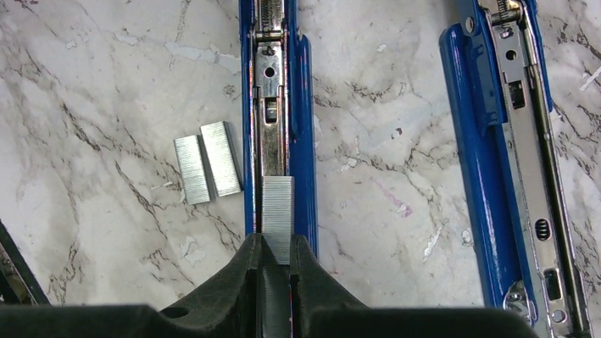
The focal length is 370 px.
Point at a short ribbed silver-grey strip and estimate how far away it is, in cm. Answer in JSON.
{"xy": [187, 148], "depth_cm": 17.9}
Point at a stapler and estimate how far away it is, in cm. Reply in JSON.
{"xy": [492, 51], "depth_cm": 14.1}
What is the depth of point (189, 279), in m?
0.193
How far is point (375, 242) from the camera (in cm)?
18.2
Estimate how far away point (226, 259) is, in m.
0.190
